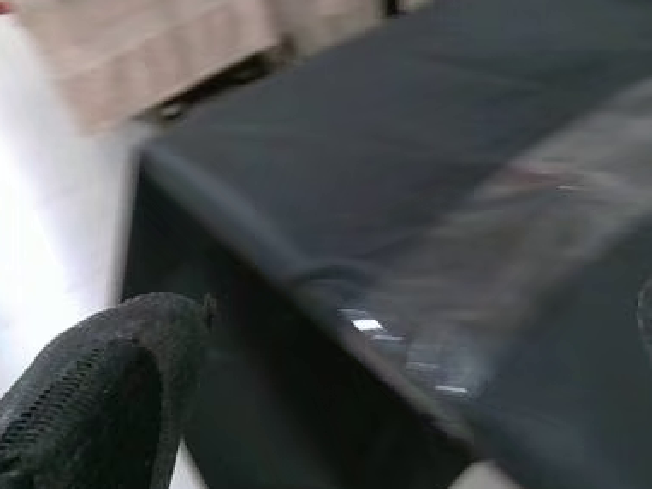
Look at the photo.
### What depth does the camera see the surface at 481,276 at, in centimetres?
roughly 23.0 centimetres

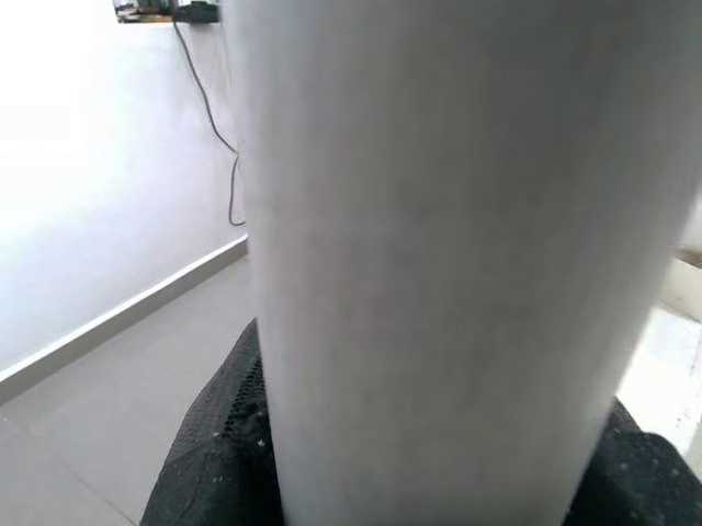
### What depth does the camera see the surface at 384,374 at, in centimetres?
roughly 6.2 centimetres

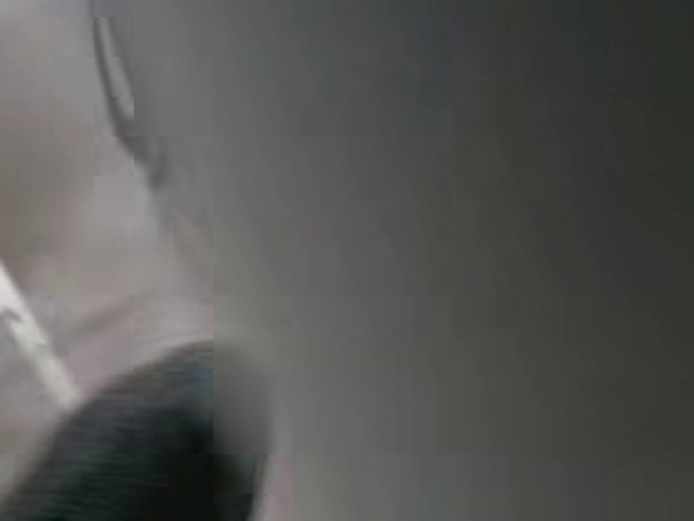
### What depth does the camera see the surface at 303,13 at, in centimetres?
roughly 6.6 centimetres

